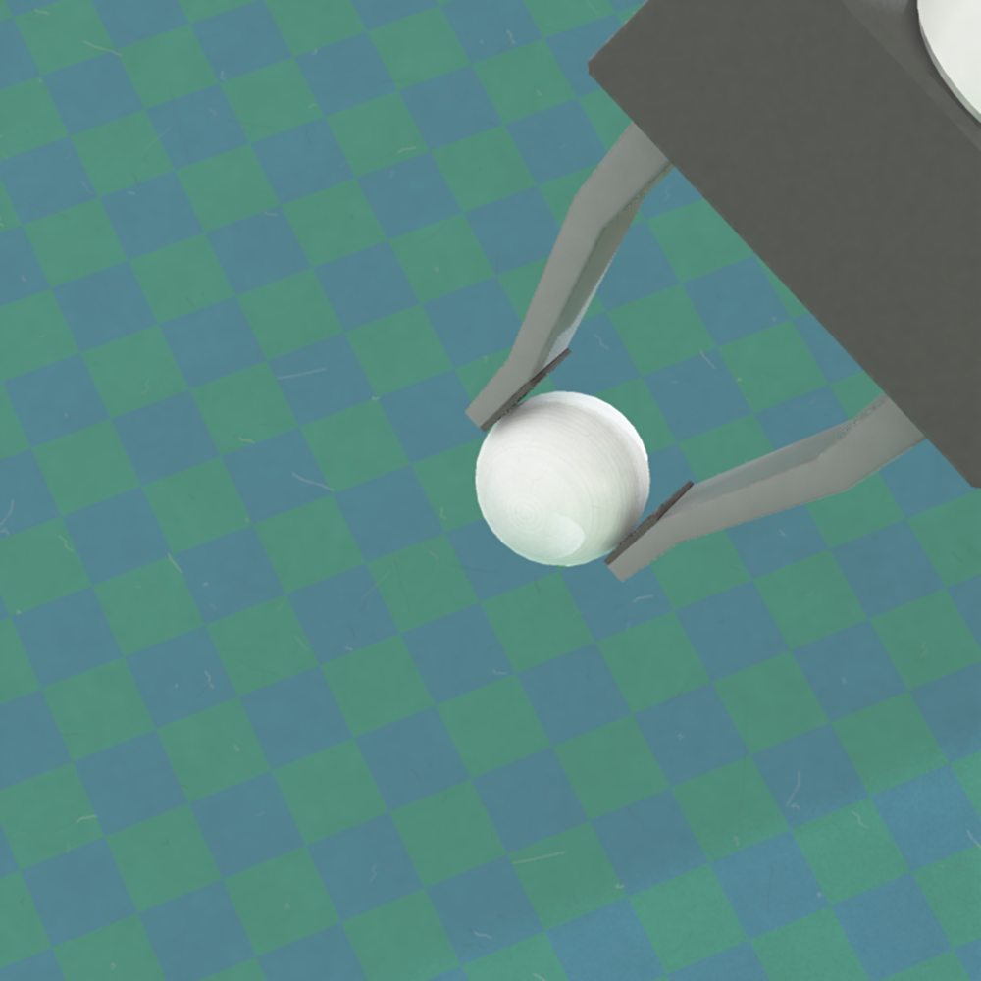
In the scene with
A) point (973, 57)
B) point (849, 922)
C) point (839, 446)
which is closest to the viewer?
point (973, 57)

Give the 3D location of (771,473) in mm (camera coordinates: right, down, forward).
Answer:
(66, -4, 845)

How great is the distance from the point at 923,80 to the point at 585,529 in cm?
15.6

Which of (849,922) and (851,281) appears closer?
(851,281)

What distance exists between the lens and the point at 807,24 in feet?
2.535

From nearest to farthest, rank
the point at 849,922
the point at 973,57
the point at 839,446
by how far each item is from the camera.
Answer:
the point at 973,57
the point at 839,446
the point at 849,922

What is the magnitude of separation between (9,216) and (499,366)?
1.007 feet

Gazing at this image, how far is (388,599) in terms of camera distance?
199.8 cm

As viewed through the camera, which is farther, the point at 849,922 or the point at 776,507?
the point at 849,922

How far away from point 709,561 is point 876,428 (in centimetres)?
119.1

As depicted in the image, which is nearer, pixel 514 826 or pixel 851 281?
pixel 851 281

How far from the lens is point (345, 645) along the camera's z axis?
198.4cm

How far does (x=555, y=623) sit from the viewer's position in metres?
1.992

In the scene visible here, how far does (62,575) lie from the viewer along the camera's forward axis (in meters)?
2.004

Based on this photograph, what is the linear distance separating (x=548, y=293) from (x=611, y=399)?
1.215m

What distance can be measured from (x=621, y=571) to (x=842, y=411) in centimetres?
120.1

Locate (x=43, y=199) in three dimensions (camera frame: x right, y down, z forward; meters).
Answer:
(-0.264, -0.172, 2.127)

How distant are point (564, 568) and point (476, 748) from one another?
0.400 ft

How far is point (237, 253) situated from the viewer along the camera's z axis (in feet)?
6.923

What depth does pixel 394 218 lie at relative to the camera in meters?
2.123

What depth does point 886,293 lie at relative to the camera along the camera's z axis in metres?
0.791

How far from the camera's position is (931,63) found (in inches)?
30.34

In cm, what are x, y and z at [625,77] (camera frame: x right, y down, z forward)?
(3.0, -9.2, 79.8)
